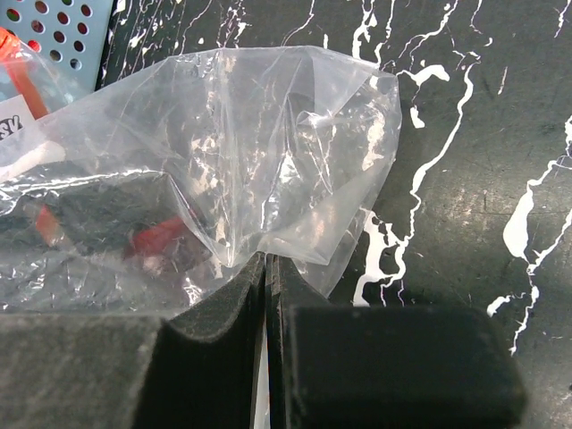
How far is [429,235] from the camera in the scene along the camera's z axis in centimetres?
15.6

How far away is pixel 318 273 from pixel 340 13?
5.46 inches

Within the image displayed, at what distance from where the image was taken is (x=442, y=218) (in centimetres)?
15.4

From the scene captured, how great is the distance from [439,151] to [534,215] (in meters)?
0.04

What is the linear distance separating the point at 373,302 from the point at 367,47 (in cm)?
12.8

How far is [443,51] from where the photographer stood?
0.16m

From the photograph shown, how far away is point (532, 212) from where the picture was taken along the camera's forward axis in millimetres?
136

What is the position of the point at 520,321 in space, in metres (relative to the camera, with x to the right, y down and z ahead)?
(0.091, 0.040, 0.136)

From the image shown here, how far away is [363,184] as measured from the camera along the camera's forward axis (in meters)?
0.17

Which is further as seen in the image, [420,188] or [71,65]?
[71,65]

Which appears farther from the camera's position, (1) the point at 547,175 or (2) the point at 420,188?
(2) the point at 420,188

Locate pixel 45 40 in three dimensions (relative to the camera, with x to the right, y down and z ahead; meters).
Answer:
(-0.189, -0.138, 0.271)

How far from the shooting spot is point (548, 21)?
0.14 metres

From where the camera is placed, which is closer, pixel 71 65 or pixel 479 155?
pixel 479 155

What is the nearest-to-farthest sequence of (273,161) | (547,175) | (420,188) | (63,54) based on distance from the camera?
(547,175) → (420,188) → (273,161) → (63,54)

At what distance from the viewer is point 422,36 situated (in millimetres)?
164

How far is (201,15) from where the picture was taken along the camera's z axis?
9.76 inches

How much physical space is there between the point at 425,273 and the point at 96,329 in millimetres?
146

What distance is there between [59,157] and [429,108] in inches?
8.38

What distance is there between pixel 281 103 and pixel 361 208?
0.07 meters

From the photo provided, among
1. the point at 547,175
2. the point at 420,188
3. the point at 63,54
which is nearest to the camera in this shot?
the point at 547,175

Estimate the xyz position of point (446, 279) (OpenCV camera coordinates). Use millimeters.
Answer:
(69, 27, 151)

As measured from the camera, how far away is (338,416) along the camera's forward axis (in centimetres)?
3.2
